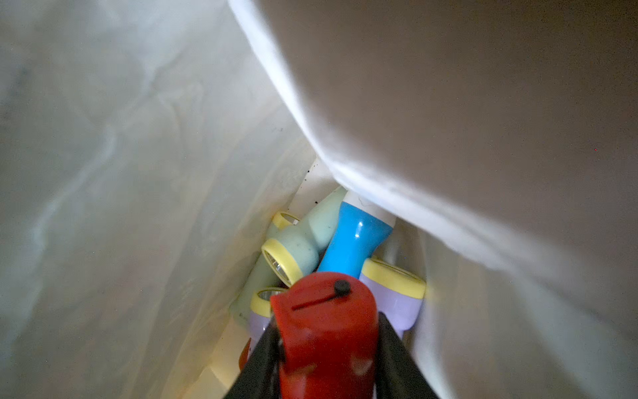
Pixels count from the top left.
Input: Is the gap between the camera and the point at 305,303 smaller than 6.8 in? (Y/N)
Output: Y
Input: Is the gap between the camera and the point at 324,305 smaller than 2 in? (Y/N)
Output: N
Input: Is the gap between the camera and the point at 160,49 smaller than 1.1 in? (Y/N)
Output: N
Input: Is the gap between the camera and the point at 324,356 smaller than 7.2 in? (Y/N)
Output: Y
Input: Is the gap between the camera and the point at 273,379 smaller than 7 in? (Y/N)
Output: Y
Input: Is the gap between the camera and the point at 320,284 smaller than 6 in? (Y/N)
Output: Y
